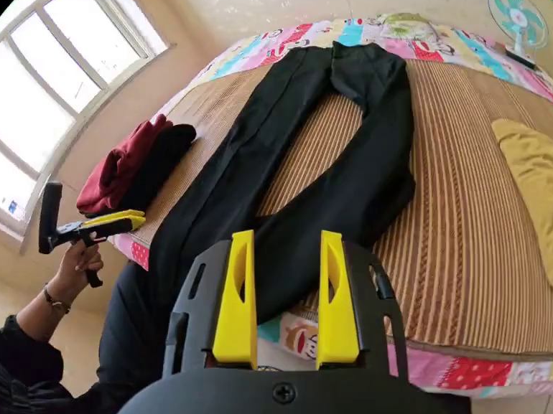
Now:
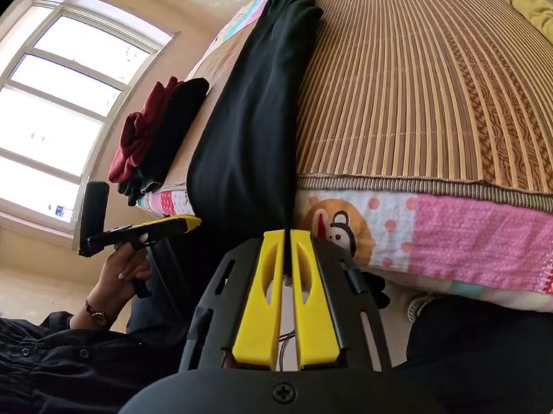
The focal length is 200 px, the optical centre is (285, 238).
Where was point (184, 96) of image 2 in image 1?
[169, 141]
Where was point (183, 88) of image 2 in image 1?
[170, 132]
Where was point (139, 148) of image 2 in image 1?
[117, 191]
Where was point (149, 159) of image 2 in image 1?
[123, 203]
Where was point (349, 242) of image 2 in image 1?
hidden
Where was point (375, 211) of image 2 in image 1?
hidden
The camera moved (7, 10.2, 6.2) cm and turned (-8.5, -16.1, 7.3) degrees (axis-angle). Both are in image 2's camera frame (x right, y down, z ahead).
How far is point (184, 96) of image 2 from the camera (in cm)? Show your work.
Same point in image 1: (169, 141)
Lens distortion: too large to triangulate
Depth by eye: about 46.6 cm
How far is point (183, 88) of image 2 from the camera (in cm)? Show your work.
Same point in image 1: (170, 132)
Lens distortion: too large to triangulate
Depth by eye: about 45.9 cm
